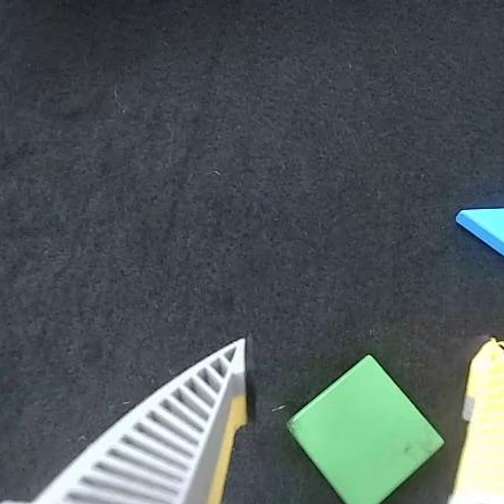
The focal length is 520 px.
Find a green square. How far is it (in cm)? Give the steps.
Pixel: (365, 434)
Edge pixels: (321, 473), (409, 398)
Size in the image = √((409 − 321)² + (473 − 398)²) = 116 px
Real size ≈ 3.6 cm
Depth = focal length × real size ÷ size in the image = 520 × 3.6 ÷ 116 = 16.1 cm
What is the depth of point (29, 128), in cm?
21.5
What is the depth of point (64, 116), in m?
0.217
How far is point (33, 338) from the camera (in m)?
0.182
